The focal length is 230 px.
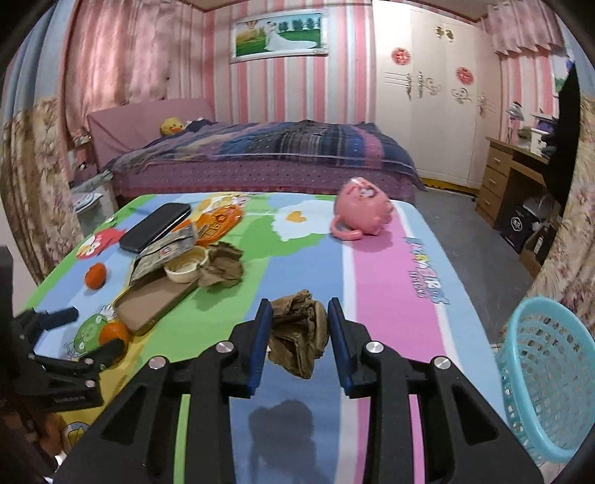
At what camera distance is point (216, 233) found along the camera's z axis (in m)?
0.350

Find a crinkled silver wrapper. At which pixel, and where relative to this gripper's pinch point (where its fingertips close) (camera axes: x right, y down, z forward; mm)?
[164, 253], offset (-172, -25, 129)

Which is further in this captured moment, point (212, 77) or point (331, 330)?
point (212, 77)

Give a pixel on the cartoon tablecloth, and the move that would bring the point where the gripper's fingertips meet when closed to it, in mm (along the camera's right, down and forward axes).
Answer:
[390,298], offset (101, 23, 104)

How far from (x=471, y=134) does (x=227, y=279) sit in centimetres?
279.9

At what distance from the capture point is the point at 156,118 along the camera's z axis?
71.41 inches

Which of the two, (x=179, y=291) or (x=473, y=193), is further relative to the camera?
(x=473, y=193)

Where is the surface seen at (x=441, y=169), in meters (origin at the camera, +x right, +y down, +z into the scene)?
(1.589, -0.829, 2.090)

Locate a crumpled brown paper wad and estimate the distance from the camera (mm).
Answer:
[297,332], 113 mm

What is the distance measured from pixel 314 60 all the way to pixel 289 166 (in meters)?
2.283

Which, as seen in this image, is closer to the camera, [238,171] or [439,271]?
[439,271]

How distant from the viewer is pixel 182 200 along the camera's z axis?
1.566 ft

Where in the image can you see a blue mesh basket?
(546,375)

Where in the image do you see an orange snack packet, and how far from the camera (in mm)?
(218, 219), 371 mm

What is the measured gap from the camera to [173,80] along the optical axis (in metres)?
1.970

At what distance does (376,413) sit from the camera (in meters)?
0.046

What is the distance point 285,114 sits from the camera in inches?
106.04

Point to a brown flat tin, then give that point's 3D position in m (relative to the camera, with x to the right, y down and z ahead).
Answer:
(153, 298), at (-0.173, 0.065, 0.229)

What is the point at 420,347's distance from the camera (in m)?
0.179

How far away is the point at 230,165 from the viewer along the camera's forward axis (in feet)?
3.668

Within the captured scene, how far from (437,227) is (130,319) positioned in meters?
1.712

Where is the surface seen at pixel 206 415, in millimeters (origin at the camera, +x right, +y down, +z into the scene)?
(-24, 44, 43)

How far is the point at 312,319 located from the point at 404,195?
103.3cm
